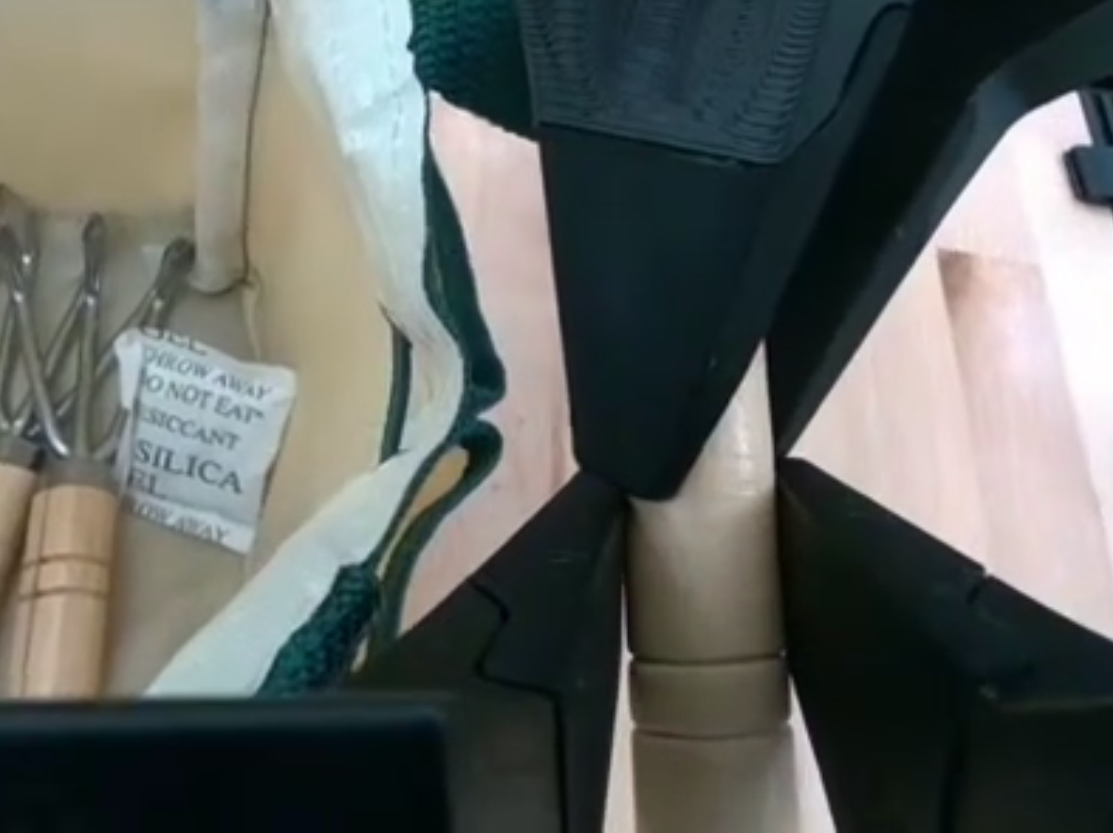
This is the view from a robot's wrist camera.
* **width across the small white packet at (x=207, y=399):** 36 mm.
* **larger camera distance the small white packet at (x=207, y=399) or the bag at (x=162, y=38):** The small white packet.
